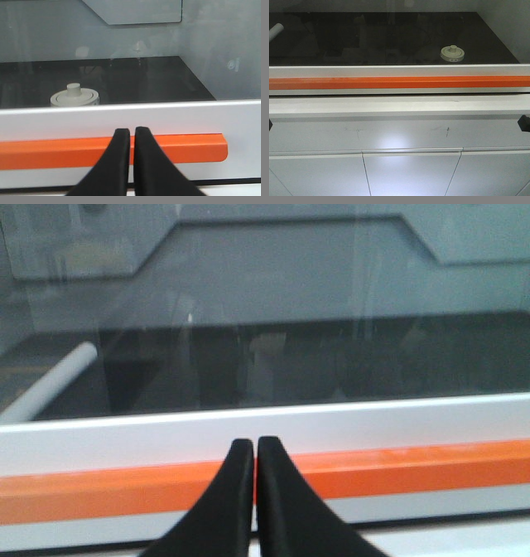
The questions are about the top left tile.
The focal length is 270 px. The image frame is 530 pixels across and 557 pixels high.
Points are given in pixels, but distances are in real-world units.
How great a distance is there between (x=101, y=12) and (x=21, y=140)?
0.718 metres

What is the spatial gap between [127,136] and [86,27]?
36.91 inches

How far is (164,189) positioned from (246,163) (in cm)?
31.5

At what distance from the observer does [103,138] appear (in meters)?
0.335

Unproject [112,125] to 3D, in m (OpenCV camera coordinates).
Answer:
(-0.021, 0.033, 0.329)

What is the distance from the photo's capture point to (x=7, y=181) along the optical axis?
342 mm

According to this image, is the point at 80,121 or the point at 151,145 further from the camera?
the point at 80,121

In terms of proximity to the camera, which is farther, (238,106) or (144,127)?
(238,106)

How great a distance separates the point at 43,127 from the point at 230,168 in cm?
23.7

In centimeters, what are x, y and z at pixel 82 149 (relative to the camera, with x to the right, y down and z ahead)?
(-5.5, 5.8, 31.7)

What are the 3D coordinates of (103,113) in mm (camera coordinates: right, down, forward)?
(-31, 18, 322)

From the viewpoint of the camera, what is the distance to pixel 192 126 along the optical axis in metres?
0.329

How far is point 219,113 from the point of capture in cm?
32.3

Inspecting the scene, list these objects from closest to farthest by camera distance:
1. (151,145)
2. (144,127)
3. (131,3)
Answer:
(151,145) → (144,127) → (131,3)

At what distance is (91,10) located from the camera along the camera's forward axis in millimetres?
970

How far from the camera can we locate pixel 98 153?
318 mm

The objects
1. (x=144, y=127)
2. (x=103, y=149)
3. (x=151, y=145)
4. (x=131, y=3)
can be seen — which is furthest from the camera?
(x=131, y=3)

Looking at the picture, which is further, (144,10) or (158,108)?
(144,10)

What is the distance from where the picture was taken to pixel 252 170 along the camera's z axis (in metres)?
0.353

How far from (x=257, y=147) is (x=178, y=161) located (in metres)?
0.104

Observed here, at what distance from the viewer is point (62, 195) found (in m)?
0.344

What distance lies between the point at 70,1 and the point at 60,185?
80.4 cm

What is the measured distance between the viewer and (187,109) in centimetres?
32.1
